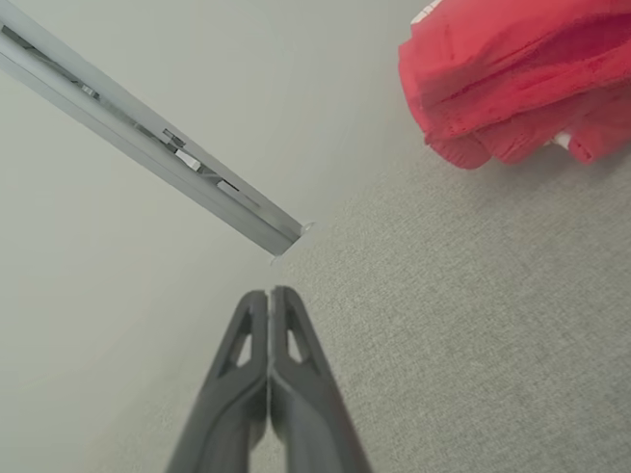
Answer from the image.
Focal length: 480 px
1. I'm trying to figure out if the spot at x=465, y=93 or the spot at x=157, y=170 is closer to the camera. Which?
spot at x=465, y=93
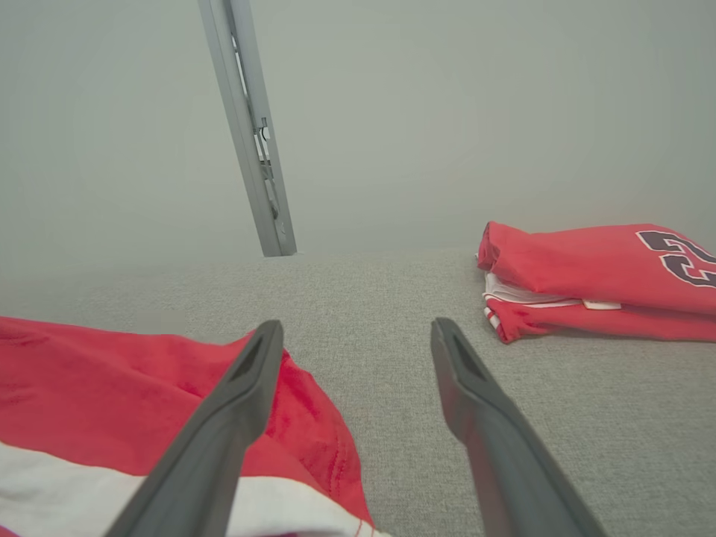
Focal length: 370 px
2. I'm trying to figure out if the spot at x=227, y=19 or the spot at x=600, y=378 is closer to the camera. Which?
spot at x=600, y=378
